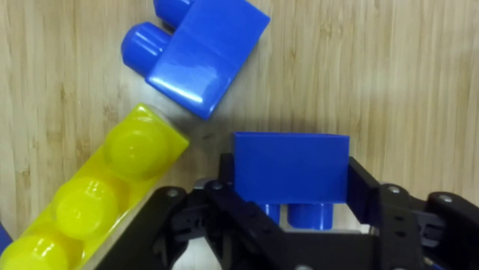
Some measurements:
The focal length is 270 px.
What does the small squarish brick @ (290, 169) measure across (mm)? ~60 millimetres.
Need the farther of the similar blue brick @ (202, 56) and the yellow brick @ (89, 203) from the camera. The similar blue brick.
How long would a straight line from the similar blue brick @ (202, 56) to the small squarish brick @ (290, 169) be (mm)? ~72 millimetres.
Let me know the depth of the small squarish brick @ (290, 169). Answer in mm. ~139 millimetres.
